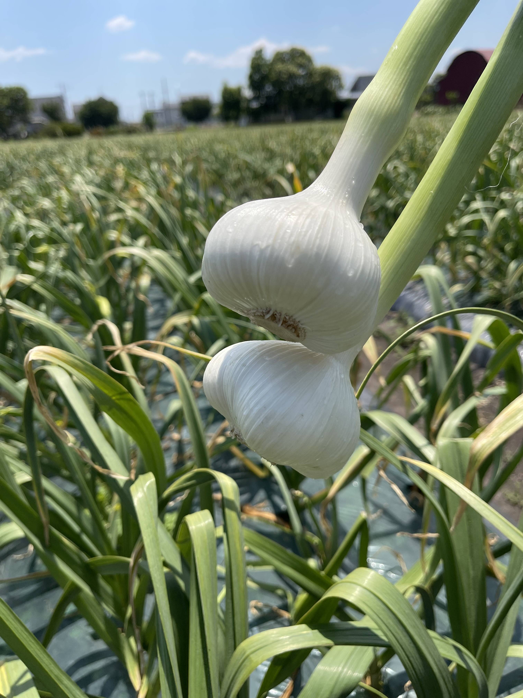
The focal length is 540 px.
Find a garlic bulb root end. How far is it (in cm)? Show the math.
Pixel: (278, 324)
Edges: (247, 311), (306, 335)
Apparent size = sqrt((306 - 247)^2 + (335 - 311)^2) = 64 px
Real size ≈ 2.2 cm
Depth = focal length * real size / apparent size = 540 * 2.2 / 64 = 18.6 cm
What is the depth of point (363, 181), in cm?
17.2
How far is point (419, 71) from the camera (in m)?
0.16
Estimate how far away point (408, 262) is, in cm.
17.4
